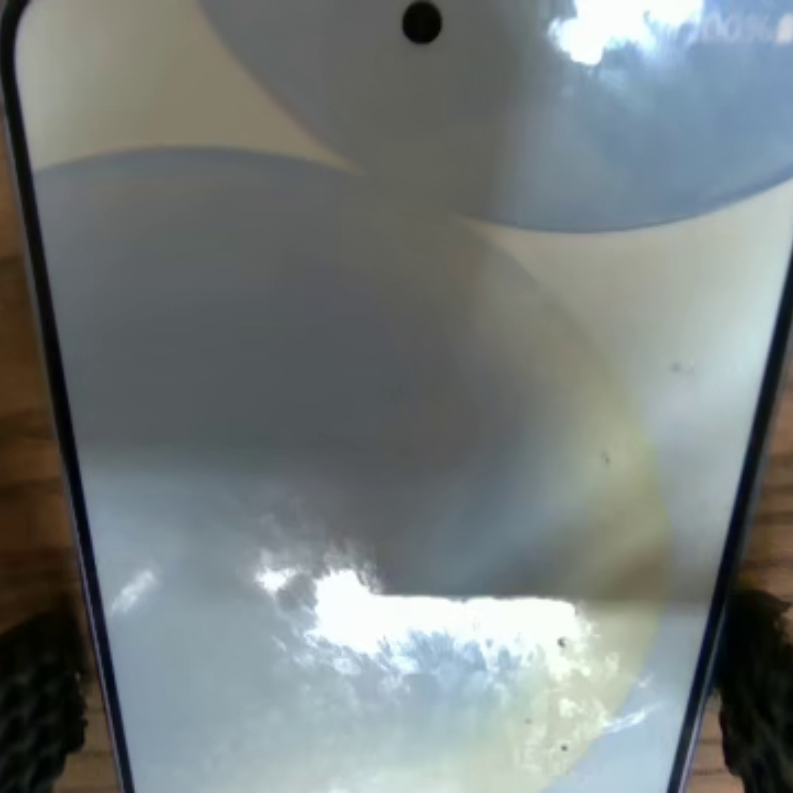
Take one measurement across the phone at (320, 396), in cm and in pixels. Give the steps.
Physical size ≈ 7.7 cm
Opposite edges: (51, 396), (774, 396)
Size in the image = 774 - 51 = 723 px
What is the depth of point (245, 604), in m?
0.085
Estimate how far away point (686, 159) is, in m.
0.066
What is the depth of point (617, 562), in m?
0.083
